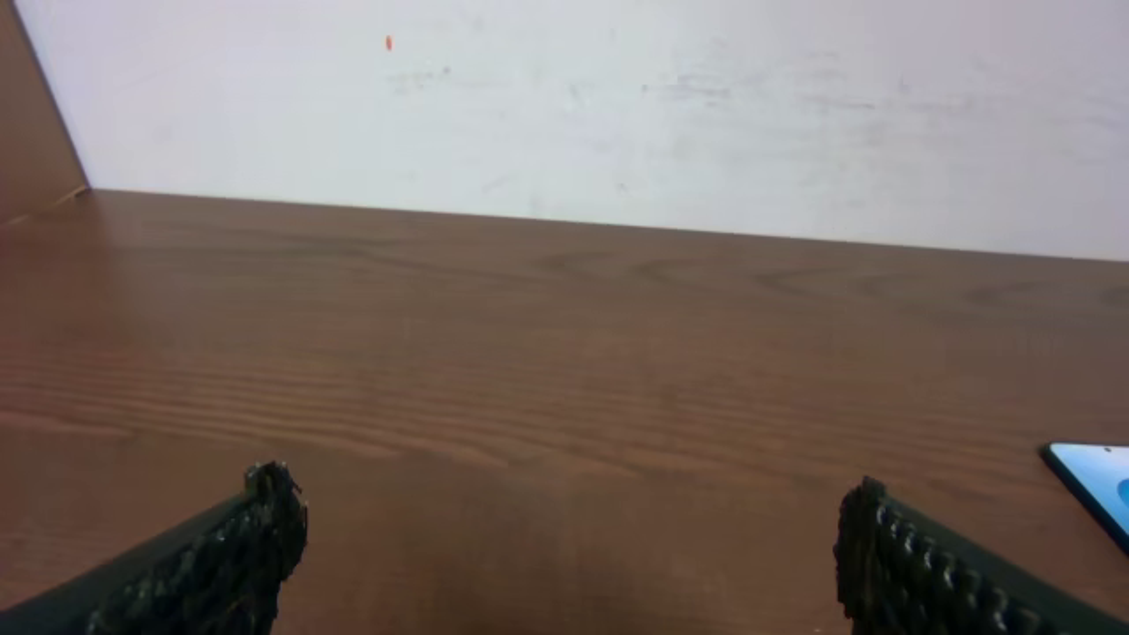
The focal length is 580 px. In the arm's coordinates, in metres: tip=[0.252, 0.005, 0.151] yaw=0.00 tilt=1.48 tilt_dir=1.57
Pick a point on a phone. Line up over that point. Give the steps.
Phone: pixel (1091, 466)
Going straight down, the gripper lands: below the image
Offset right in the image ≈ 0.314 m
Offset up in the image ≈ 0.174 m
Image right, in the arm's axes = (cos(yaw), sin(yaw)) = (cos(0.00), sin(0.00)) = (1.000, 0.000)
Image up, in the arm's axes = (-sin(yaw), cos(yaw)) = (0.000, 1.000)
Move = offset right × image right + offset up × image up = 0.314 × (1.000, 0.000) + 0.174 × (0.000, 1.000) = (0.314, 0.174) m
New position = tip + move = (0.252, 0.005) + (0.314, 0.174) = (0.566, 0.179) m
Distance to move = √(0.314² + 0.174²) = 0.359 m
Lined up before the move (within 0.02 m)? 0.359 ≥ 0.02, so no
